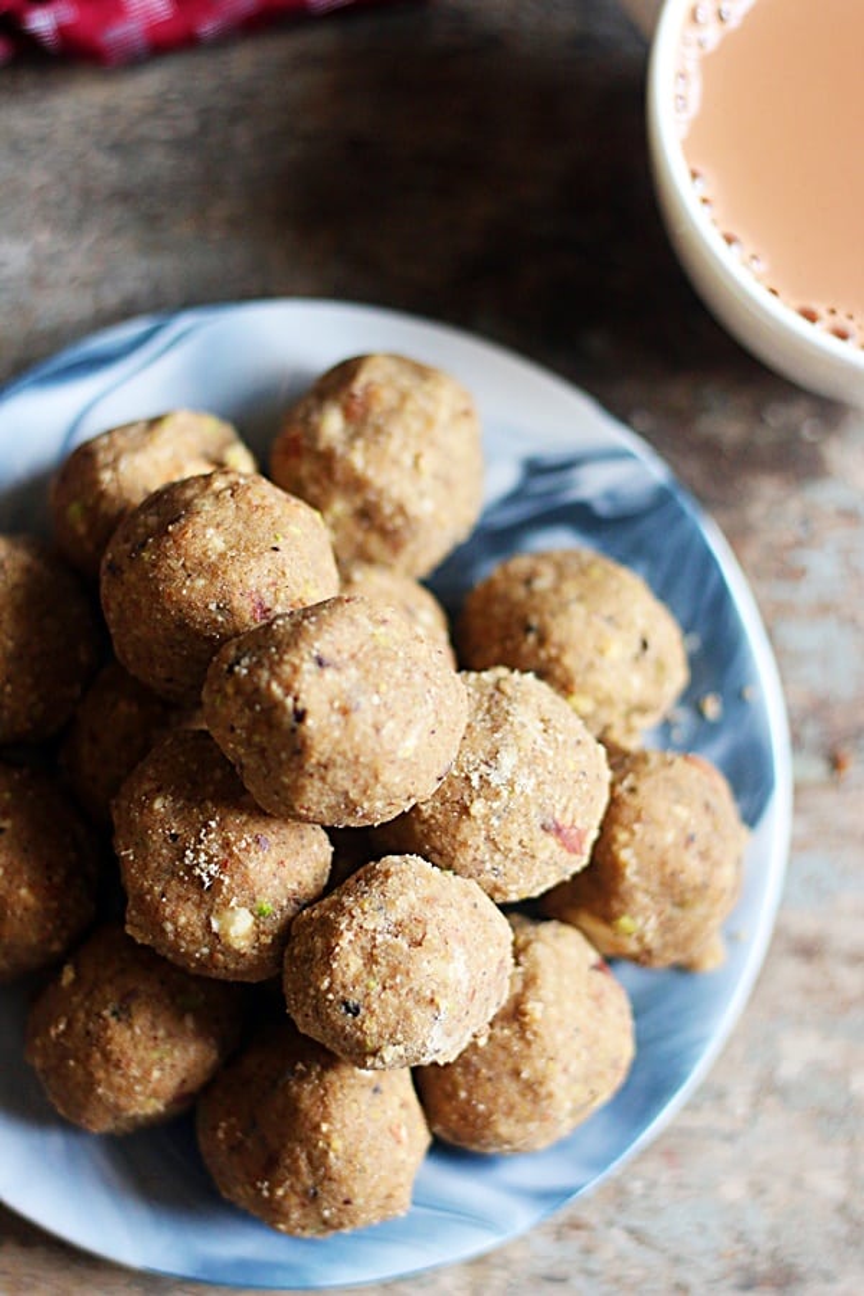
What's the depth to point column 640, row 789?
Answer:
38.0 cm
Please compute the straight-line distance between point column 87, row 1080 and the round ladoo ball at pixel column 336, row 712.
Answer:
9.3 cm
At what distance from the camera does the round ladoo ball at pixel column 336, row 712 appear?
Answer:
32.2 cm
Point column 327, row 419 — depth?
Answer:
39.2 cm
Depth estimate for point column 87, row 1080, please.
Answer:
36.7 cm
